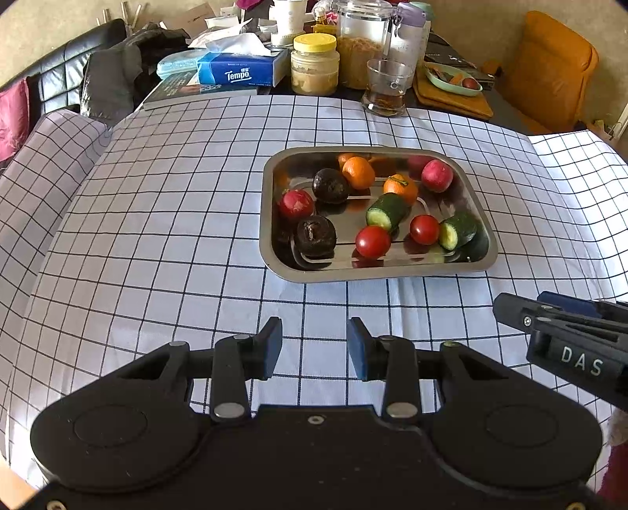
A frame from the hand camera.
the spot at pixel [465, 250] z-depth ... 31.3 centimetres
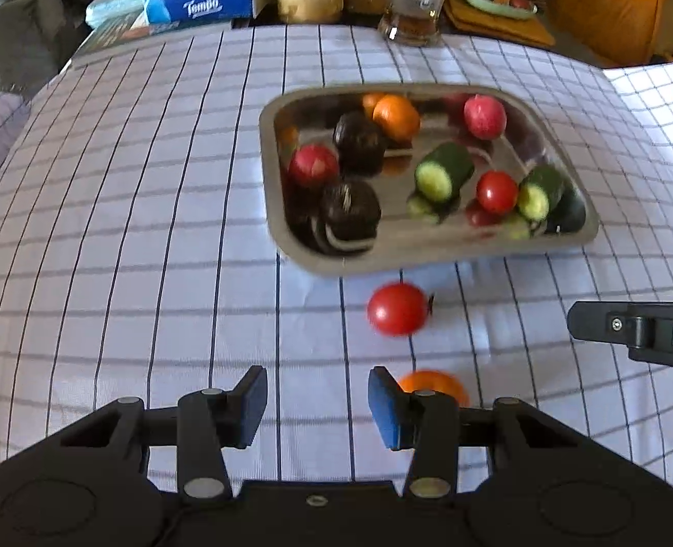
the spot at pixel [438, 473] z-depth ... 6.4 centimetres
